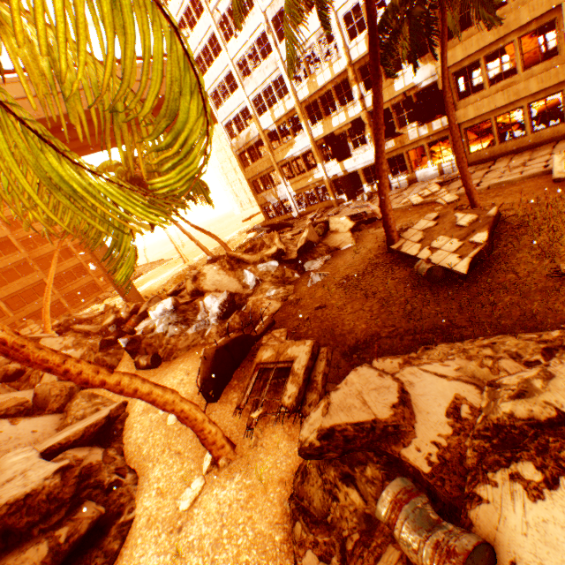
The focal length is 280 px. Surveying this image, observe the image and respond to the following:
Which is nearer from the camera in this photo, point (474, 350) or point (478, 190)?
point (474, 350)

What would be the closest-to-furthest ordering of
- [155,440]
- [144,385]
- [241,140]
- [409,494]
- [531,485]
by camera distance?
[531,485], [409,494], [144,385], [155,440], [241,140]

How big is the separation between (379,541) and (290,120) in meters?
33.2

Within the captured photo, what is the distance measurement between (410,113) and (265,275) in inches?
831

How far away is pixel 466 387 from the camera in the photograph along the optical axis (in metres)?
4.23

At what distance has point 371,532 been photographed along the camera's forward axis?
3.35 metres

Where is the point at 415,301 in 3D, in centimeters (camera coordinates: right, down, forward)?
(374, 53, 796)

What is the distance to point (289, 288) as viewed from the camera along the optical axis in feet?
38.4

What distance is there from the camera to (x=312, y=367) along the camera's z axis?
18.0 ft

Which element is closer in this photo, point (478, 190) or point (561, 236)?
point (561, 236)

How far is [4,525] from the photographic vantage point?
437 cm

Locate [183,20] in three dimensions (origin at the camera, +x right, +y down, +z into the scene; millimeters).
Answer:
(-9382, -24728, 26688)

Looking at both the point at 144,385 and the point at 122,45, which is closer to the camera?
the point at 122,45

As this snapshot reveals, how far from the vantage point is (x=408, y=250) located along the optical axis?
33.0 ft

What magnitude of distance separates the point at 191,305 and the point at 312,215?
14652mm

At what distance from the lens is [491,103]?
15219 mm

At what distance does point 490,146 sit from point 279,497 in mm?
20329

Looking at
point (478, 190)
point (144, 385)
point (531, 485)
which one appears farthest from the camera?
point (478, 190)

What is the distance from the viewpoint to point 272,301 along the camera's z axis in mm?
11203

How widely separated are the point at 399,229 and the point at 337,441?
10.7 metres

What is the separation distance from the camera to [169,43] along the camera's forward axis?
1807 mm

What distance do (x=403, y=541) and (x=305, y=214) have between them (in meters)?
27.6

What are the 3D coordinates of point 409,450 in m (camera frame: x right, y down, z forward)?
(1.63, 2.16, 3.63)
